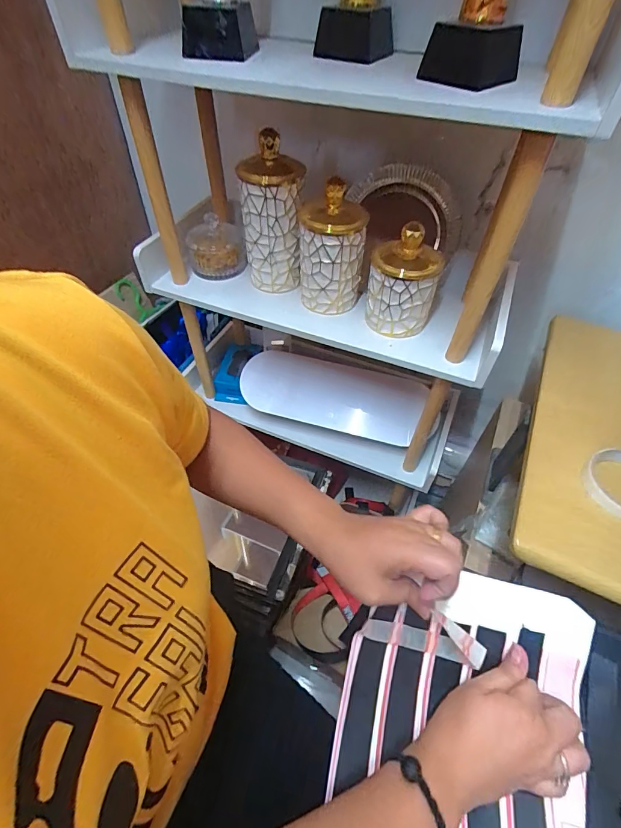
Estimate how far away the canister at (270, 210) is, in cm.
66.4
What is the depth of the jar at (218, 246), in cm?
74.0
